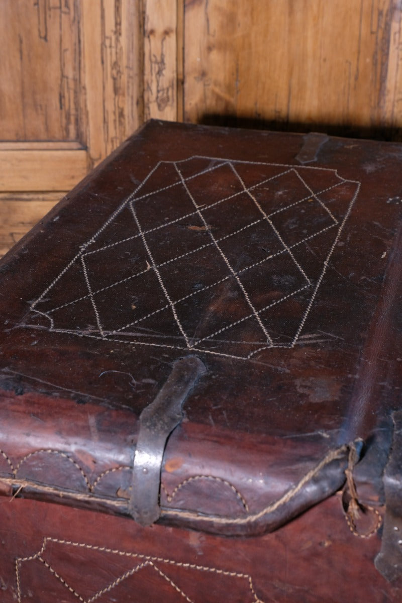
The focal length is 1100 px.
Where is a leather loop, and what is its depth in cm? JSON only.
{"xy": [158, 437], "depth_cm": 103.0}
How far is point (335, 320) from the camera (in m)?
1.20
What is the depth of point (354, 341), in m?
1.16
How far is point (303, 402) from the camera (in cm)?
106.2
